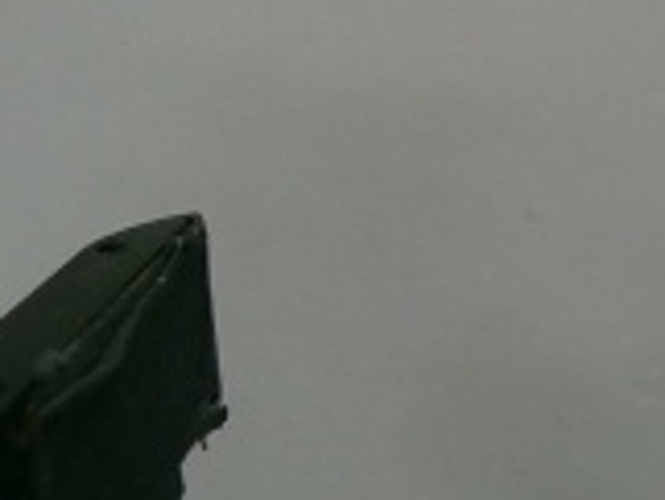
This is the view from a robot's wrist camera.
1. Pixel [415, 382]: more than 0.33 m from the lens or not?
No
